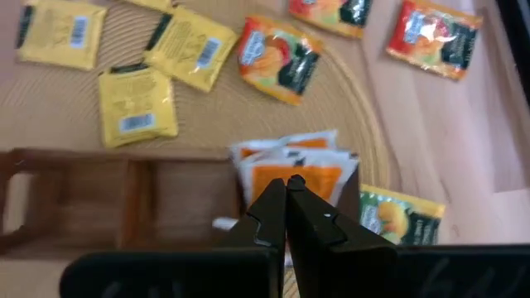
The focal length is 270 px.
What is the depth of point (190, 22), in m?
0.251
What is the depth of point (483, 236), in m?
0.226
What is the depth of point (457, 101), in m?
0.242
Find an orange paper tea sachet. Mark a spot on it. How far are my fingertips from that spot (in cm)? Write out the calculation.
Where the fingertips would meet: pixel (289, 192), depth ~ 10.9 cm
Orange paper tea sachet: pixel (435, 32), depth ~ 24.9 cm
Forward = object depth - fingertip depth = 24.9 - 10.9 = 14.0 cm
Right of the fingertips ~ 15.0 cm
Down from the fingertips ~ -12.5 cm
Straight-line distance = sqrt(forward**2 + right**2 + down**2) = sqrt(14.0**2 + 15.0**2 + (-12.5)**2) = 24.0 cm
